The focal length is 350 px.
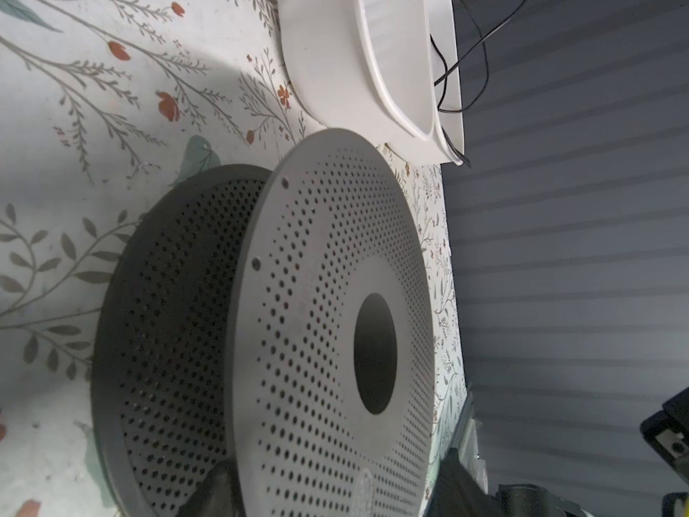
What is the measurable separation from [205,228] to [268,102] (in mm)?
103

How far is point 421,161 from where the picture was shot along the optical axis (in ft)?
1.464

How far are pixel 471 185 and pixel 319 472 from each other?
2.194ft

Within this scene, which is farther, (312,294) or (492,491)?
(492,491)

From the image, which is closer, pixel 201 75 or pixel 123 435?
pixel 123 435

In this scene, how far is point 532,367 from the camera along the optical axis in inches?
26.61

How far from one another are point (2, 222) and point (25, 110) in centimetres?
3.4

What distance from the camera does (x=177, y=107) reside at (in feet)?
0.534

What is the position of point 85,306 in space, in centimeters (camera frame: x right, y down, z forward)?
(-8.9, 1.6, 11.9)

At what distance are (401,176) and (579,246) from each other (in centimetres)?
38.9

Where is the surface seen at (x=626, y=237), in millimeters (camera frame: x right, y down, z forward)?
(461, -30, 595)

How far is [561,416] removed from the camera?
659 millimetres

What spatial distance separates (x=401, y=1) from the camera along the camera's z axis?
34.8 centimetres

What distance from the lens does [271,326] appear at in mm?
103

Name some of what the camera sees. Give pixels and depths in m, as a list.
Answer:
- top flange (323, 316): 0.128 m

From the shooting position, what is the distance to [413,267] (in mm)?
214

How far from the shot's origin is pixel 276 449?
3.91 inches

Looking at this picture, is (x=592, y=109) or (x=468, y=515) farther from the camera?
(x=592, y=109)
